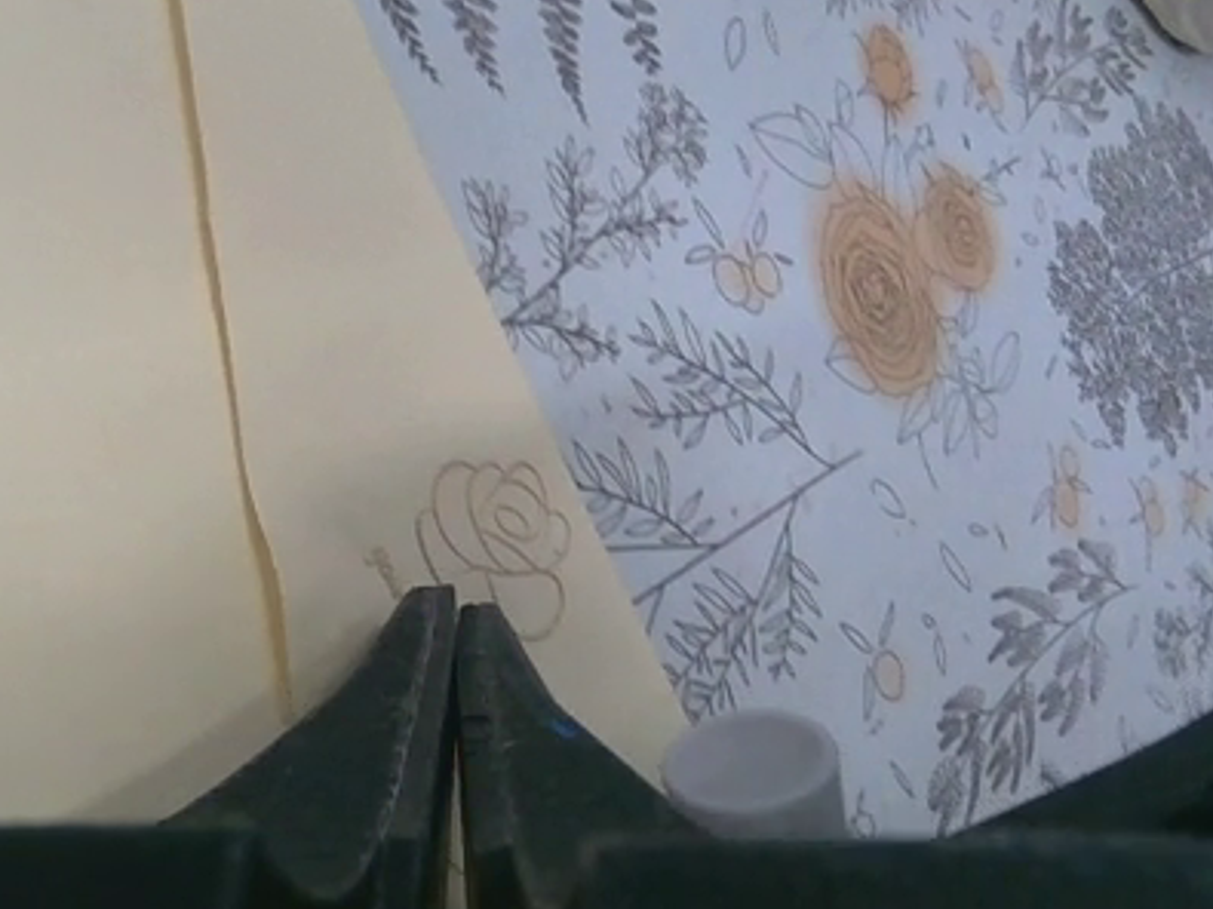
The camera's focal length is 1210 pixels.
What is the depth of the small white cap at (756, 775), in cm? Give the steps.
Real span ≈ 1.9 cm
Edges: (664, 775), (839, 775)
Span in pixels = 839 - 664 = 175 px
Distance = focal length × real span / span in pixels = 1210 × 1.9 / 175 = 13.1 cm
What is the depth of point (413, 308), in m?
0.16
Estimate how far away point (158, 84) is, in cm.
14.5
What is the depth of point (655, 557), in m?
0.18
